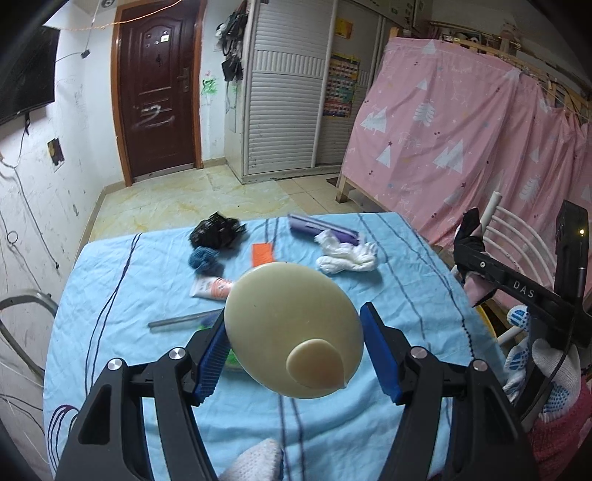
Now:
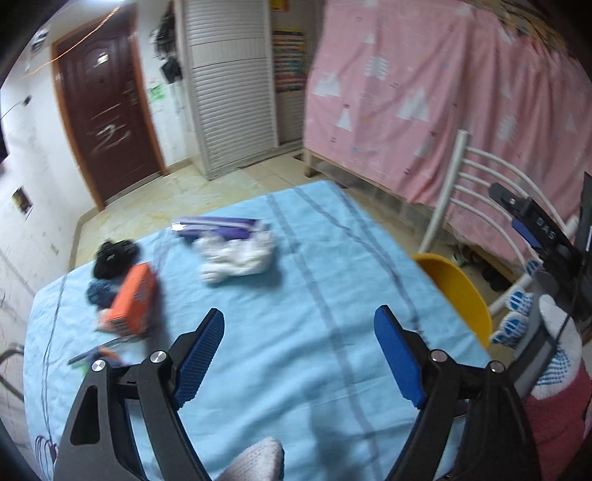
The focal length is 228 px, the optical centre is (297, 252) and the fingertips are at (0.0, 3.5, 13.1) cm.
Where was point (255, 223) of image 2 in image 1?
[358, 234]
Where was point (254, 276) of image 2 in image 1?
[361, 273]
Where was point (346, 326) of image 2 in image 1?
[426, 317]
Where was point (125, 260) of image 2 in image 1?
[230, 236]
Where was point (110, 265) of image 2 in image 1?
[220, 238]
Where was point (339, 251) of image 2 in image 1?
[415, 267]
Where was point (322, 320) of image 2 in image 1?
[412, 310]
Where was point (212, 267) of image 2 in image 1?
[332, 260]
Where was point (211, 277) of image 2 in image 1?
[329, 268]
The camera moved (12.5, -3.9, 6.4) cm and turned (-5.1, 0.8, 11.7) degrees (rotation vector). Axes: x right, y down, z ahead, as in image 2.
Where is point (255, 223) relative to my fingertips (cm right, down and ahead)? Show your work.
Match in image 1: (358, 234)
Lens distortion: small
With the camera's turn undone = (358, 234) rotated by (5.1, -0.8, -11.7) degrees = (348, 202)
Disparity in x = 348 - 255 = 93 px
Pixels from centre = 348 - 297 = 51 px
Depth = (focal length * move right - pixels from centre * move ahead) / disparity = (228 * 12.5 - 51 * 6.4) / 93 = (2850 - 326.4) / 93 = 2523.6 / 93 = 27.1 cm
Right of the camera = (x - centre x) * depth / focal length = (255 - 297) * 27.1 / 228 = -5.0 cm
Down from the camera = (y - centre y) * depth / focal length = (223 - 252) * 27.1 / 228 = -3.4 cm
Offset = (right, down, depth) - fingertips = (-5.0, -3.4, 27.1) - (0.0, 3.5, 13.1) = (-5.0, -6.9, 14.0) cm
Between the fingers? no
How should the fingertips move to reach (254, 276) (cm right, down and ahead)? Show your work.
Match in image 1: (361, 273)
Lens distortion: small
With the camera's turn undone = (361, 273) rotated by (5.1, -0.8, -11.7) degrees = (358, 240)
Disparity in x = 358 - 254 = 104 px
Pixels from centre = 358 - 297 = 61 px
Depth = (focal length * move right - pixels from centre * move ahead) / disparity = (228 * 12.5 - 61 * 6.4) / 104 = (2850 - 390.4) / 104 = 2459.6 / 104 = 23.6 cm
Right of the camera: about -4.6 cm
Down from the camera: about 2.6 cm
Offset = (right, down, depth) - fingertips = (-4.6, 2.6, 23.6) - (0.0, 3.5, 13.1) = (-4.6, -0.9, 10.5) cm
Between the fingers? no
